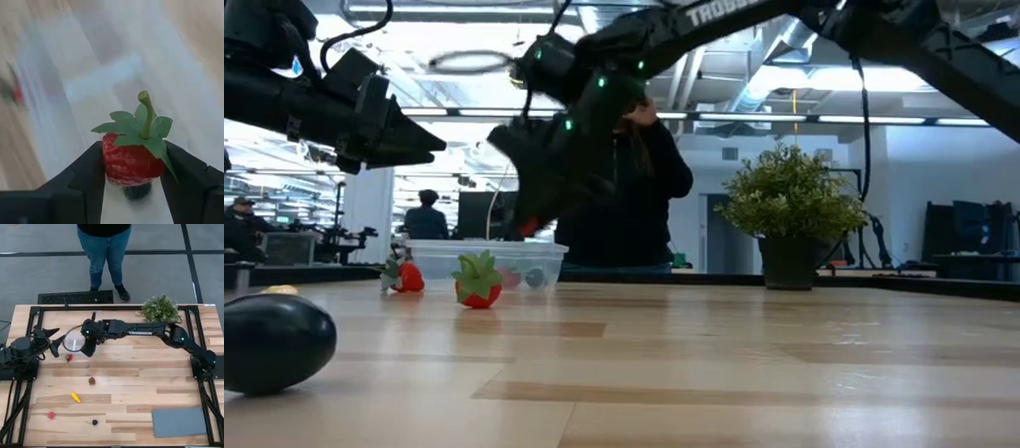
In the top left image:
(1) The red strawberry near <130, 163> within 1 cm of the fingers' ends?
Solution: no
